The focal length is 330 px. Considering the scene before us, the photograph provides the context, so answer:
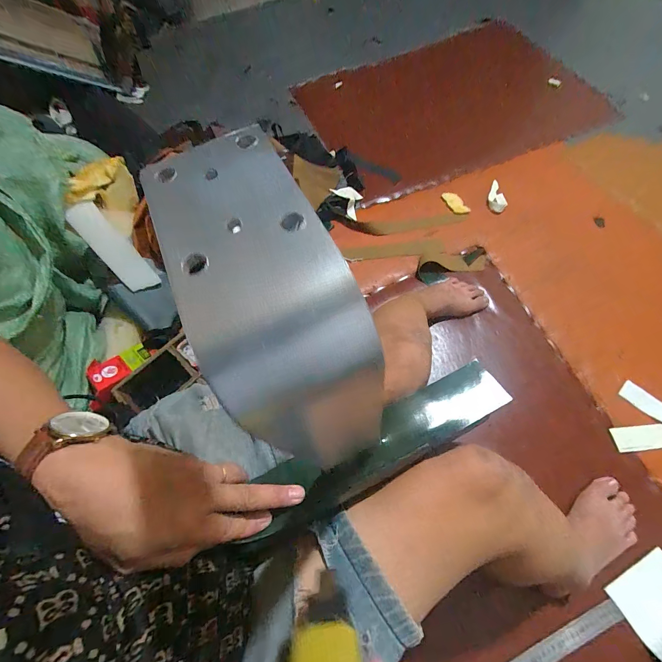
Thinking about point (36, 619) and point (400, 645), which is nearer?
point (36, 619)

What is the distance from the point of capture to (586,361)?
30.66 inches

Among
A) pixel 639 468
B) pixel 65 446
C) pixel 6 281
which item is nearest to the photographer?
pixel 65 446

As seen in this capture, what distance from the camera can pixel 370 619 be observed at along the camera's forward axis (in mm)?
290

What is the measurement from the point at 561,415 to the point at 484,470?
0.478 metres

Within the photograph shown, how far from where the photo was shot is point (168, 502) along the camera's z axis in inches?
9.68

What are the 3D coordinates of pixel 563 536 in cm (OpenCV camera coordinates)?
(25.8, 22.8, 36.2)

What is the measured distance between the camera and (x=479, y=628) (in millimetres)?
572

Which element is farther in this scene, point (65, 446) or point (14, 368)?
point (14, 368)

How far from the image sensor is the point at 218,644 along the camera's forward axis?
10.38 inches

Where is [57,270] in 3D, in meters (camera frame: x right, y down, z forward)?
(-0.608, -0.134, 0.725)

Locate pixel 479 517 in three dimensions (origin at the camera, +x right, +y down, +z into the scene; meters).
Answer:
(0.142, 0.179, 0.313)

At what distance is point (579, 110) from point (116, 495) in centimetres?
185.2

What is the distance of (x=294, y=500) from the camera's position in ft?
1.018

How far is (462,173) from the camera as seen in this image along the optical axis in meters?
1.035

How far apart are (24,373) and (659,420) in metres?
1.077

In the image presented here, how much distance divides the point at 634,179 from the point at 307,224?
4.349ft

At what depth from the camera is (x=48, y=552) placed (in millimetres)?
198

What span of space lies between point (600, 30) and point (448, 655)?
85.20 inches

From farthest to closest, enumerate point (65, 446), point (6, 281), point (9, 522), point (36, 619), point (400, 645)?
point (6, 281) > point (400, 645) > point (65, 446) > point (9, 522) > point (36, 619)

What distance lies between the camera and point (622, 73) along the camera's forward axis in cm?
130.5

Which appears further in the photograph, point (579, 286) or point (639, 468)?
point (579, 286)

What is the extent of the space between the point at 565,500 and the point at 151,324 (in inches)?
38.49
